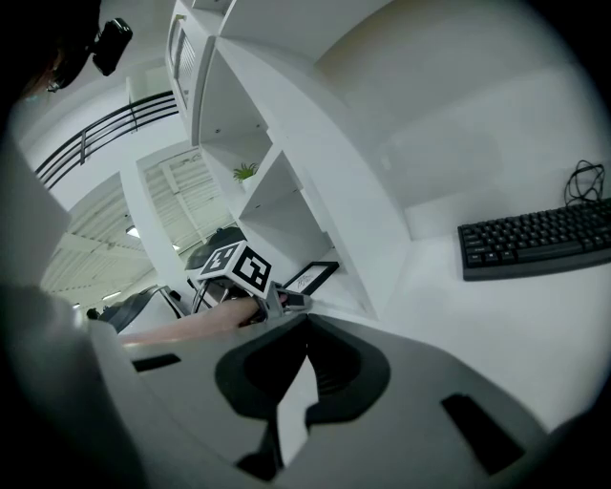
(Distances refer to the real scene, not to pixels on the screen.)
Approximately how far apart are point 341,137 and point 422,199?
23.4 cm

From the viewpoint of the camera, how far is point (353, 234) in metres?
0.158

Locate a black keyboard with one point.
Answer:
(536,240)

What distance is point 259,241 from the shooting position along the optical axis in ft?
1.187

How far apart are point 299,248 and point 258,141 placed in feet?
1.194

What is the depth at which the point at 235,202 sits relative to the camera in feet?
1.094

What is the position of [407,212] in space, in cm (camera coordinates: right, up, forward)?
(21.8, 7.0, 27.6)

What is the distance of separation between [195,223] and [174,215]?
607 mm

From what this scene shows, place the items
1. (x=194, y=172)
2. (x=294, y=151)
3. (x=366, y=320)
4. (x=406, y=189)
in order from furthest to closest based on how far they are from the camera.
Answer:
(x=194, y=172) > (x=406, y=189) > (x=366, y=320) > (x=294, y=151)

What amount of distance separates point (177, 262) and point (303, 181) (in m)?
1.588

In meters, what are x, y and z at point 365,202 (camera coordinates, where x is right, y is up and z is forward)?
(0.078, 0.056, 0.183)

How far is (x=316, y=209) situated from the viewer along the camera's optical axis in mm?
142

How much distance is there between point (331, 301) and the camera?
10.03 inches

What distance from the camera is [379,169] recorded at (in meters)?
0.240

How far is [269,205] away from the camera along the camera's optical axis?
387 mm

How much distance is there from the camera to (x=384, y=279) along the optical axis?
18.8 centimetres

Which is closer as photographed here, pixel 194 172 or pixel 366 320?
pixel 366 320

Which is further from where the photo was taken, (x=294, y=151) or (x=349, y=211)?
(x=349, y=211)
